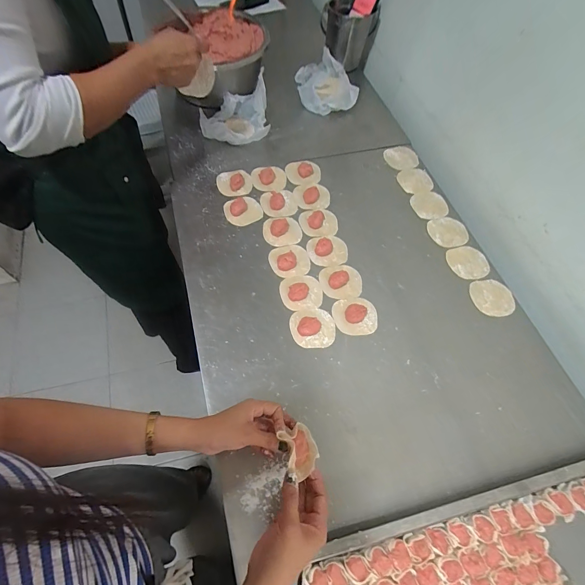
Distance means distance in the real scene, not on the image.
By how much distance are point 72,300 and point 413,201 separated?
1.45 meters

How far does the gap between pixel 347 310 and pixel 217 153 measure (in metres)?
0.50

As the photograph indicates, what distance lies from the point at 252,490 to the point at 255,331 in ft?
0.82

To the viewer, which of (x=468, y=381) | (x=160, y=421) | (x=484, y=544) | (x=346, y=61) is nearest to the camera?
(x=160, y=421)

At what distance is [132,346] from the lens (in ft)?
4.25

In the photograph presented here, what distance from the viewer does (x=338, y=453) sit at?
0.48 metres

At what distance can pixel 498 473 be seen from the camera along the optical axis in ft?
1.62

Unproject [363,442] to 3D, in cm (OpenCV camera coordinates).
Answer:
(10.8, 24.0, 50.2)

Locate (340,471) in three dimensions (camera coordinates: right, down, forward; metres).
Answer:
(0.070, 0.272, 0.473)

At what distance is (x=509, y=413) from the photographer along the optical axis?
0.54 meters

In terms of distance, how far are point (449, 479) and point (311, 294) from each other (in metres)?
0.37

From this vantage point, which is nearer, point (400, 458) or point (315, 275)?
point (400, 458)

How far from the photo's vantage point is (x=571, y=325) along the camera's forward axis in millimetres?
593

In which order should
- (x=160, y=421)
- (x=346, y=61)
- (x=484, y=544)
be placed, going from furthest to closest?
(x=346, y=61), (x=484, y=544), (x=160, y=421)

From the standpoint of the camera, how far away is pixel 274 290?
0.61 meters

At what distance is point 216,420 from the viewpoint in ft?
1.27

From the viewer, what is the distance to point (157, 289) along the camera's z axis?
2.538 ft

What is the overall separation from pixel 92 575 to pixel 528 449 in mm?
592

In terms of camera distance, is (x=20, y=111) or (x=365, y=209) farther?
(x=365, y=209)

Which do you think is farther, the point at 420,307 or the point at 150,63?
the point at 420,307

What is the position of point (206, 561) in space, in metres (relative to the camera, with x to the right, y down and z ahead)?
(-0.241, 0.749, 0.804)

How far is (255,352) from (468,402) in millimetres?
359

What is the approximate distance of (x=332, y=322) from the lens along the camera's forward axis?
0.59m
